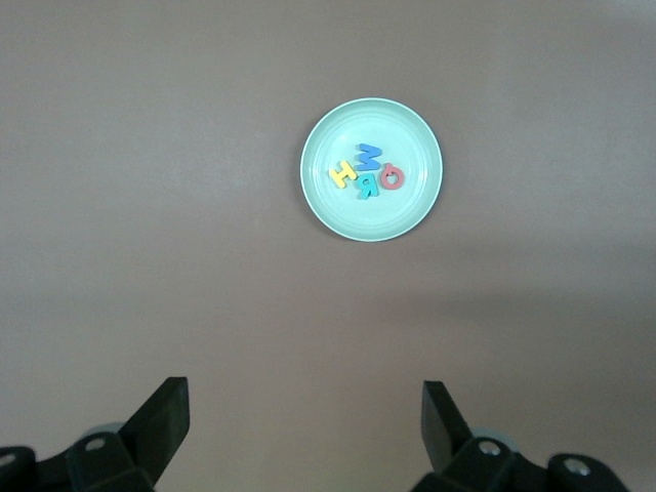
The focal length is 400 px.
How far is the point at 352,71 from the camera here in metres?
0.568

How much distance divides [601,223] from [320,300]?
43.8 cm

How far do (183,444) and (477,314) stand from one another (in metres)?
0.517

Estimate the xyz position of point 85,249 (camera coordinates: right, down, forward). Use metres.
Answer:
(-0.379, -0.001, 0.609)

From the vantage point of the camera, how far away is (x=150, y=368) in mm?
631

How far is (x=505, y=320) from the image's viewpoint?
24.07 inches

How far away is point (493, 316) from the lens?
0.611 m

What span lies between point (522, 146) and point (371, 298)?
1.035 feet

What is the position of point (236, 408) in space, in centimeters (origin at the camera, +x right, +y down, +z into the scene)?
(-15.3, 25.5, 63.7)

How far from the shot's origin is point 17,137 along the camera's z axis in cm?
58.8

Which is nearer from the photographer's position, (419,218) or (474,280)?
(419,218)

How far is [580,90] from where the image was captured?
565 mm

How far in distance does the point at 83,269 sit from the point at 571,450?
2.715 feet

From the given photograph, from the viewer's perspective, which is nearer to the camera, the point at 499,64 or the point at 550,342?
the point at 499,64

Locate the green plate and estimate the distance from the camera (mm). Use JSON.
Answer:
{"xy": [371, 221], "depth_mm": 588}

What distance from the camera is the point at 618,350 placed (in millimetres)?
616

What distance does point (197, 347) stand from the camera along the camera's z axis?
62.6 centimetres
